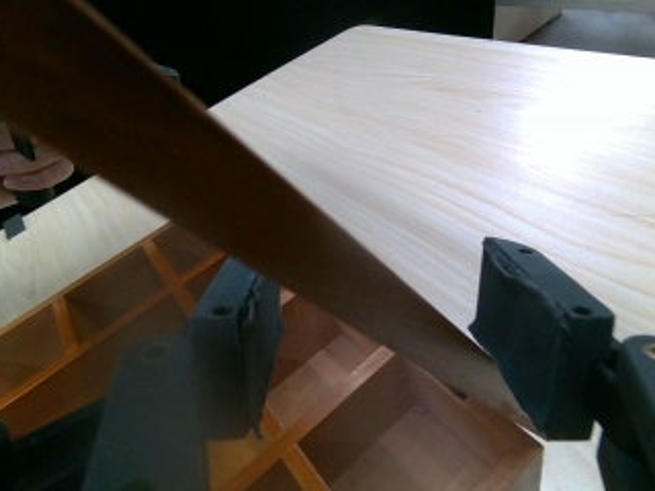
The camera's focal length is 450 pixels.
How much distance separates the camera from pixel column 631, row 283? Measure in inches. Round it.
I'd estimate 9 in.

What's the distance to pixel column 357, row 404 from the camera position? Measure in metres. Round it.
It's about 0.19 m away.

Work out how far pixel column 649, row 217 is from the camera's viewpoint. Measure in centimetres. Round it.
The camera is 26 cm from pixel column 649, row 217.

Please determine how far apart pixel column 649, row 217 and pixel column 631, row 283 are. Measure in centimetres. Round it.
Roughly 5 cm in a straight line.

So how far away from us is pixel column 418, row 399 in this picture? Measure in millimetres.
It's 215 mm away.

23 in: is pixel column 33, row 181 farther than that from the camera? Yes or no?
no

